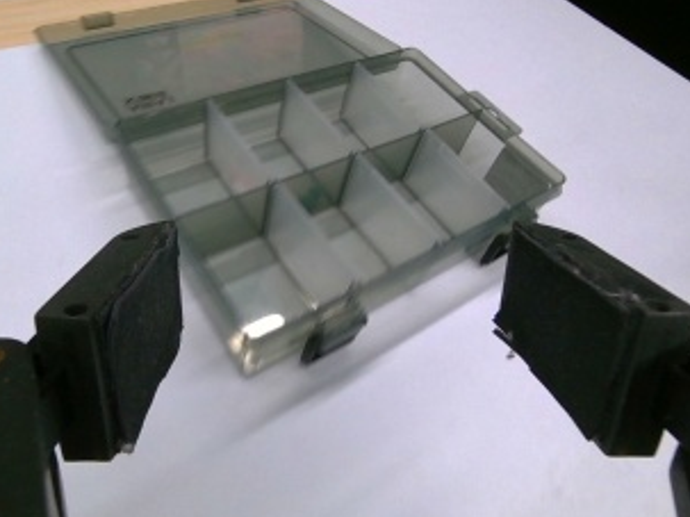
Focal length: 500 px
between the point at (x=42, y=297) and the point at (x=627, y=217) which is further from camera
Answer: point at (x=627, y=217)
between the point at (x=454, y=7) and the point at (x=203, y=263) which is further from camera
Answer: point at (x=454, y=7)
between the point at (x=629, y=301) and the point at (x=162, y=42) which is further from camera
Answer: point at (x=162, y=42)
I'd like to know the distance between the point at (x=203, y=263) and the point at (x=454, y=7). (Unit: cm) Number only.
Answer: 38.0
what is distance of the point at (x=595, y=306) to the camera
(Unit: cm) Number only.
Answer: 8.1
